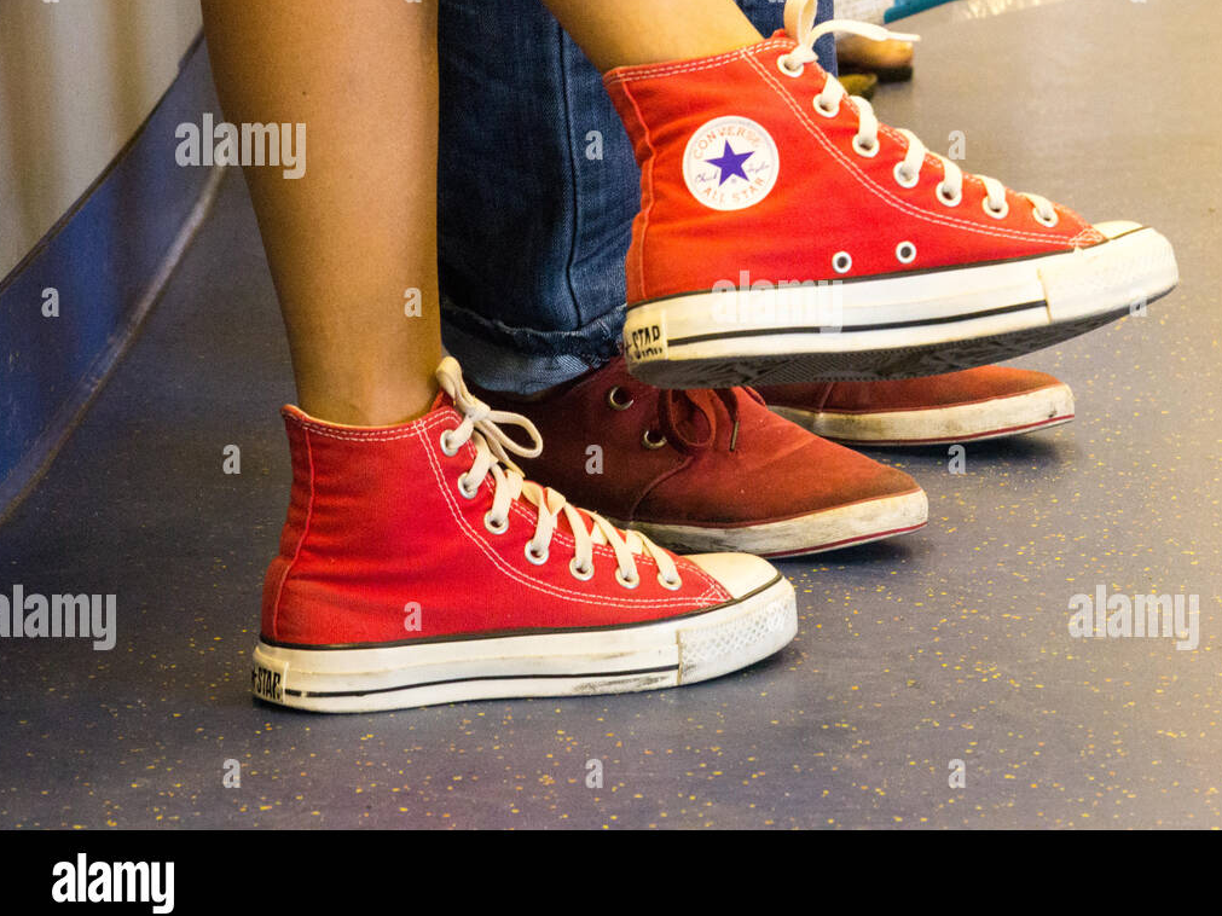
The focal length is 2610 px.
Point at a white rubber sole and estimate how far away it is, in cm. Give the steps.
Position in the image: (898, 317)
Edge pixels: (625, 355), (1176, 274)
Apparent size = √((1176 − 625)² + (355 − 274)²) = 557 px
True size ≈ 26.9 cm
Depth = focal length × true size ÷ apparent size = 2610 × 26.9 ÷ 557 = 126.0 cm
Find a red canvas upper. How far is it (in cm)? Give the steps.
Position in the image: (798, 191)
Edge pixels: (633, 139), (1100, 238)
Apparent size = √((1100 − 633)² + (238 − 139)²) = 477 px
True size ≈ 23.0 cm
Depth = focal length × true size ÷ apparent size = 2610 × 23.0 ÷ 477 = 125.8 cm
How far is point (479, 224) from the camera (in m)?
1.46
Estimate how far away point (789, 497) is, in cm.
142.9
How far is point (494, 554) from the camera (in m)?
1.27
